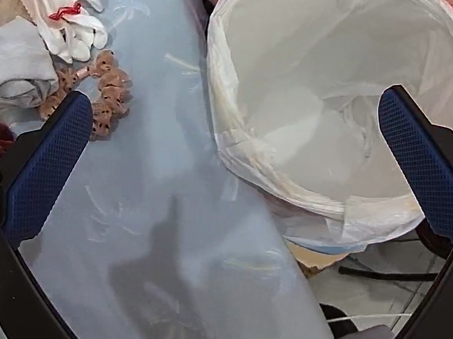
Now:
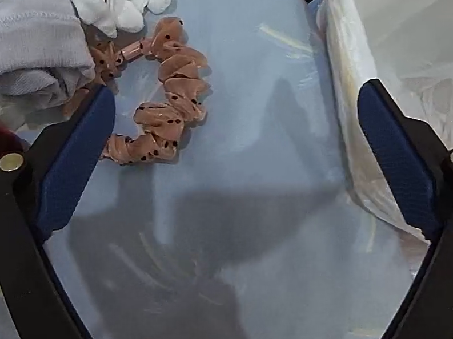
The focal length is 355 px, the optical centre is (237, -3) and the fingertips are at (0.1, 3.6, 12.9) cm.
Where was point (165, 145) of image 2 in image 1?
[99, 126]
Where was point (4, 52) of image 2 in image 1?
[4, 70]
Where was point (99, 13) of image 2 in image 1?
[61, 48]
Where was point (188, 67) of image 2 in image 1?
[115, 79]
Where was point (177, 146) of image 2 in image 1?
[108, 128]
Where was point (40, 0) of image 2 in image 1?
[24, 39]
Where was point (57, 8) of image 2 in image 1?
[35, 44]
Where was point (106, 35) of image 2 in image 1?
[66, 62]
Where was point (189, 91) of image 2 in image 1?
[115, 94]
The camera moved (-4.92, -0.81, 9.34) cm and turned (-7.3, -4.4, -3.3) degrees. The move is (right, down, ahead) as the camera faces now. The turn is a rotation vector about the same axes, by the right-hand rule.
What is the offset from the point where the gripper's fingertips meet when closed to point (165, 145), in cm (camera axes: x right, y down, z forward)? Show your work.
Match in image 1: (99, 126)
Lens distortion: too large to triangulate
Depth by eye ~ 13.8 cm
Right of the camera ~ -3.0 cm
Down from the camera ~ 6.2 cm
From the fingertips = (right, down, depth) - fingertips = (-3.0, 6.2, 13.8) - (0.1, 3.6, 12.9) = (-3.1, 2.6, 0.9) cm
Between the fingers? no
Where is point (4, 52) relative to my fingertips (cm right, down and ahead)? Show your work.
Match in image 1: (4, 70)
Lens distortion: too large to triangulate
Depth by eye ~ 11.9 cm
Right of the camera ~ -9.4 cm
Down from the camera ~ 2.2 cm
From the fingertips = (right, down, depth) - fingertips = (-9.4, 2.2, 11.9) - (0.1, 3.6, 12.9) = (-9.5, -1.4, -1.0) cm
Between the fingers? no
